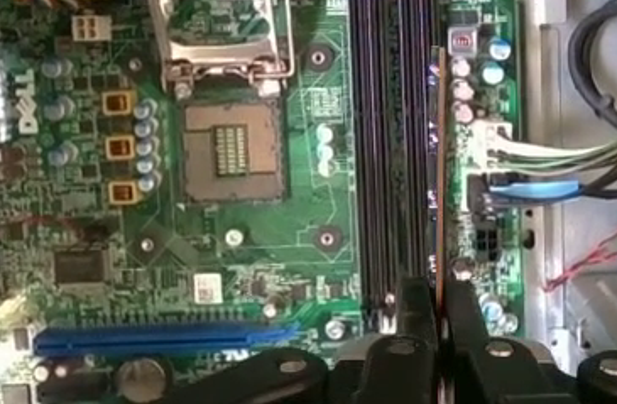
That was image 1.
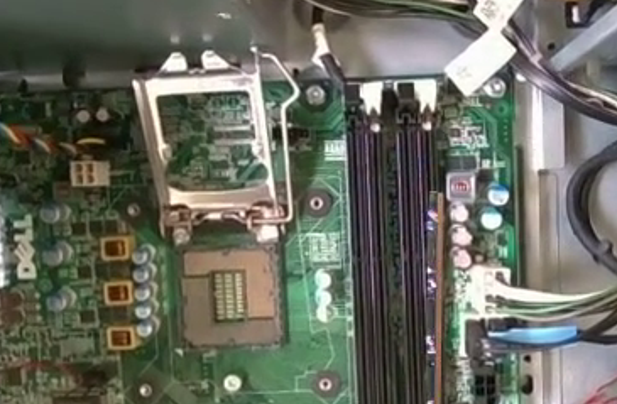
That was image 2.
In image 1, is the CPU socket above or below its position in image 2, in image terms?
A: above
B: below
A
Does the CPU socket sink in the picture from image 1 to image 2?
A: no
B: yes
B
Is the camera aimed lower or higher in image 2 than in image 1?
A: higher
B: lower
A
